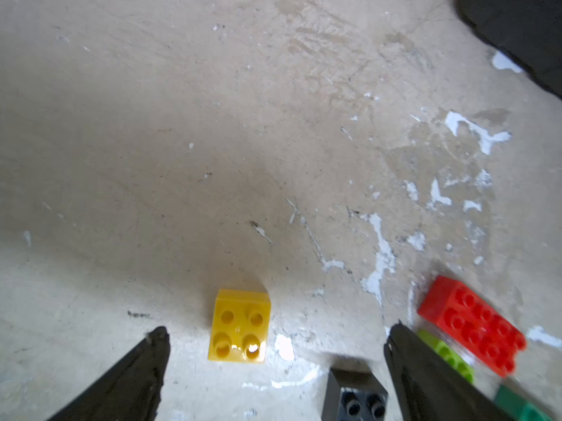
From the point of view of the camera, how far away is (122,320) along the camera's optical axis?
14.3 cm

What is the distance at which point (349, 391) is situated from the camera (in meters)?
0.141

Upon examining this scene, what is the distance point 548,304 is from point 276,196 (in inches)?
9.28

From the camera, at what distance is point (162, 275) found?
0.481 ft

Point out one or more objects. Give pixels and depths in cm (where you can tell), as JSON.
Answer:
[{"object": "yellow brick", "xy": [239, 325], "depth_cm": 13.1}, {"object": "lime green brick", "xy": [445, 355]}, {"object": "red brick", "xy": [472, 324], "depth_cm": 15.6}, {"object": "black brick", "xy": [354, 394], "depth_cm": 14.2}]

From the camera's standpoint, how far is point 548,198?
0.629 feet

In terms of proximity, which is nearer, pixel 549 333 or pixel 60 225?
pixel 60 225

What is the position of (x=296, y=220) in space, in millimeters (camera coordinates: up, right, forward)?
(-6, 11, 160)

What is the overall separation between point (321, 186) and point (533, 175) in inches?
7.15

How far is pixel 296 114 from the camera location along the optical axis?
16.2 centimetres

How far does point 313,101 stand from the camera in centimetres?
16.4

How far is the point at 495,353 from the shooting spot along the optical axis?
0.507ft

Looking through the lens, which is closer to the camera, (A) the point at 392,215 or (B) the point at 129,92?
(B) the point at 129,92

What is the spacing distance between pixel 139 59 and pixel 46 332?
161 mm

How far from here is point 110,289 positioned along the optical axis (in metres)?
0.142

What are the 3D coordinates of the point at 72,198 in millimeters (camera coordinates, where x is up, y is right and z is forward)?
(7, -123, 140)

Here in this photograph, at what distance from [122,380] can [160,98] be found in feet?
0.464

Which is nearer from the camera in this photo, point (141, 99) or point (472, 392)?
point (472, 392)
